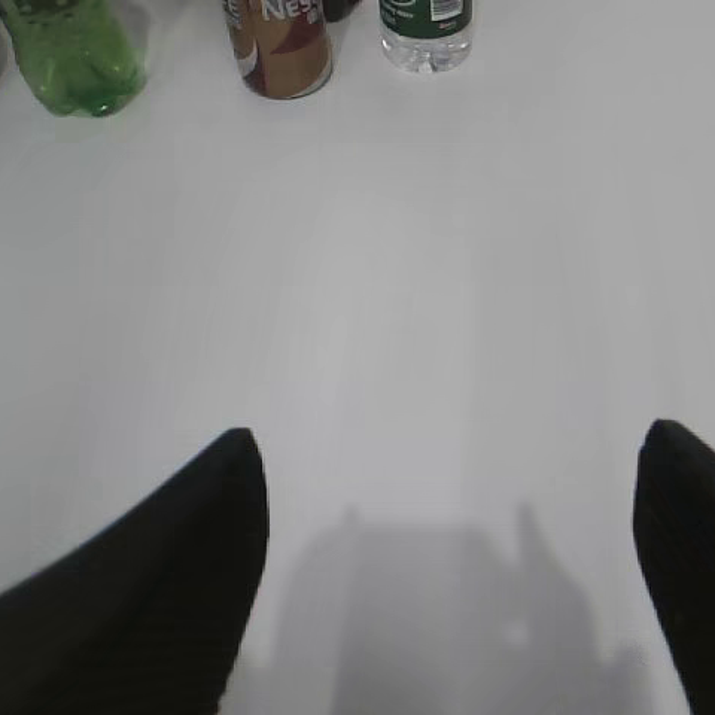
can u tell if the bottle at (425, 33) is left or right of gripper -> Left.
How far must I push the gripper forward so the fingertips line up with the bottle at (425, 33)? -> Around 12.5 inches.
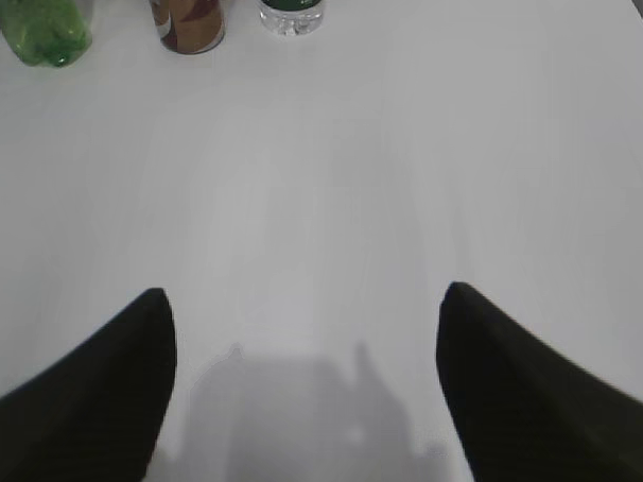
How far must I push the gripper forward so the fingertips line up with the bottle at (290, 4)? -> Around 12.4 inches.
